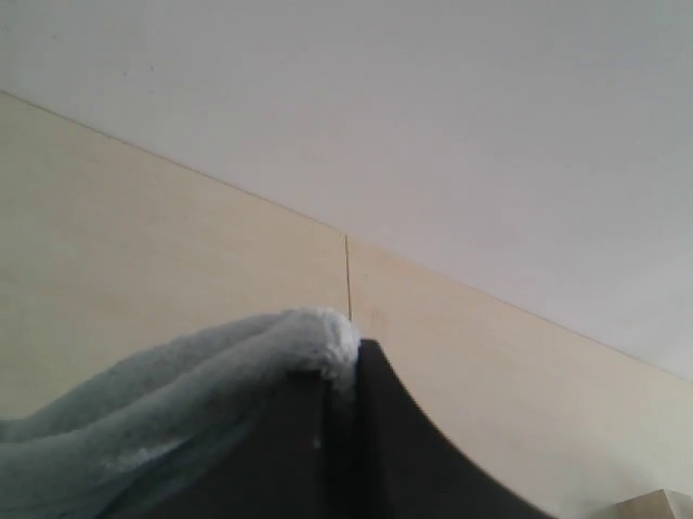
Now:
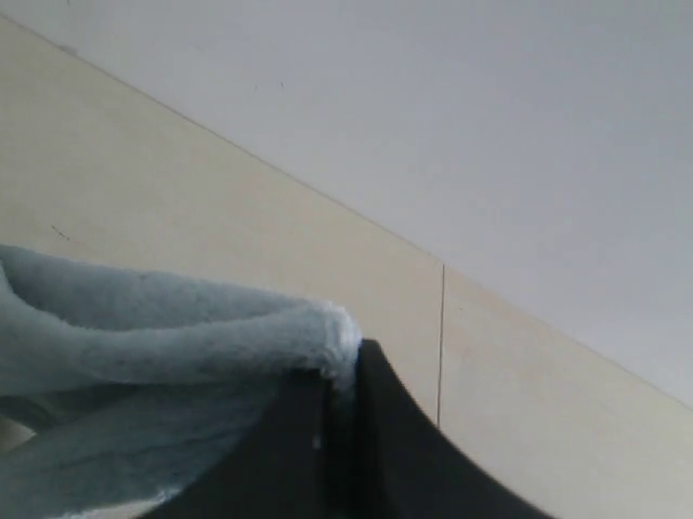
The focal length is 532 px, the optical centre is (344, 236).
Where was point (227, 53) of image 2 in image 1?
[90, 42]
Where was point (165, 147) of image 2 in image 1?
[36, 147]
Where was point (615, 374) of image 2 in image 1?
[517, 316]
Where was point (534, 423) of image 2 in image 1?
[446, 370]
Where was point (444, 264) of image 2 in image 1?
[347, 234]
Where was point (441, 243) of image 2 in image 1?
[341, 214]
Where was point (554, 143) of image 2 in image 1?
[427, 103]
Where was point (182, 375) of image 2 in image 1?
moved
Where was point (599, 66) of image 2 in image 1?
[453, 25]
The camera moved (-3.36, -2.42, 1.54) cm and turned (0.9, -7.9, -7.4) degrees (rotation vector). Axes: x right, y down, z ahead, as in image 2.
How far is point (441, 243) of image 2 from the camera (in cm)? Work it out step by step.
In image 1: (341, 214)
Lens distortion: small
With the camera's turn undone = (341, 214) rotated by (-0.9, 7.9, 7.4) degrees = (417, 227)
Shift in x = 417 − 441 = -24 px
Pixels from centre = 417 − 344 = 73 px
Depth = (focal length × move right − pixels from centre × move ahead) / shift = (532 × (-3.36) − 73 × 1.54) / (-24) = (-1787.52 − 112.42) / (-24) = -1899.94 / (-24) = 79.2 cm
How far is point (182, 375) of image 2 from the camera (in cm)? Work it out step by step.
In image 1: it moved, so can't triangulate
Depth ≈ 11.4 cm
